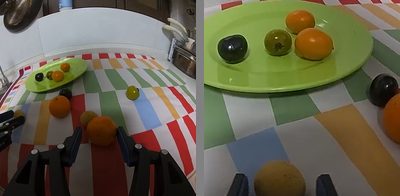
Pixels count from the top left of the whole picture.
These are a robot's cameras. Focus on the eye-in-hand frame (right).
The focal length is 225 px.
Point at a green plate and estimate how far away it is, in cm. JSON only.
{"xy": [211, 72], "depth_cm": 19.1}
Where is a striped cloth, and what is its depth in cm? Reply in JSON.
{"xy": [211, 116], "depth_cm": 17.8}
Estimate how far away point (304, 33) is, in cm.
20.2
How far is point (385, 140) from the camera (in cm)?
15.4
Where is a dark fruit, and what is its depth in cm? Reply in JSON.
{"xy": [232, 50], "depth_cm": 20.5}
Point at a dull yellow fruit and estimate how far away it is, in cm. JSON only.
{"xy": [279, 184], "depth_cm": 11.2}
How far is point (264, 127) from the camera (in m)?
0.167
